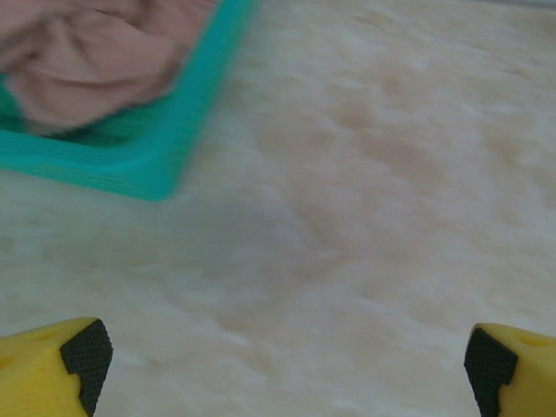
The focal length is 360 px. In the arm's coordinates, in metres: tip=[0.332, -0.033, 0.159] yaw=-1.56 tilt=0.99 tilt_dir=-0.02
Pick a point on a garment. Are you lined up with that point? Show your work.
Garment: at (88, 46)
Where the gripper would land if lowered straight down: (274, 384)
Error right in the picture ≈ -0.169 m
Error up in the picture ≈ 0.262 m
Picture right, in the arm's axes = (cos(yaw), sin(yaw)) = (cos(-1.56), sin(-1.56)) = (0.011, -1.000)
Picture up, in the arm's axes = (-sin(yaw), cos(yaw)) = (1.000, 0.011)
Move = error right * picture right + error up * picture up = -0.169 * (0.011, -1.000) + 0.262 * (1.000, 0.011) = (0.260, 0.172) m
Target = tip + move = (0.332, -0.033) + (0.260, 0.172) = (0.592, 0.139) m
Distance to move = sqrt(0.260^2 + 0.172^2) = 0.312 m
Lined up (within 0.02 m)? 0.312 >= 0.02, so no
